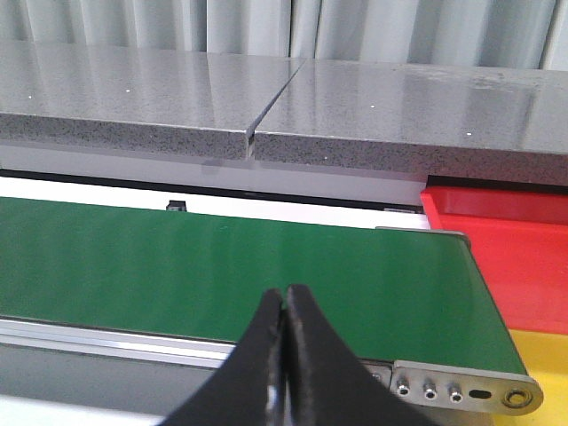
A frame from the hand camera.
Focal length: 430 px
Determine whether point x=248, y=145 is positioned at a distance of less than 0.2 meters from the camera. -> Nope
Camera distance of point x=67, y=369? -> ~28.0 centimeters
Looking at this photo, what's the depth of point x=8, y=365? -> ~28.6 centimeters
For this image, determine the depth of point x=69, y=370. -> ~28.0 centimeters
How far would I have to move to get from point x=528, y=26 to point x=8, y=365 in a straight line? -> ~114.8 centimeters
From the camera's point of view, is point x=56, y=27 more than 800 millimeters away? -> Yep
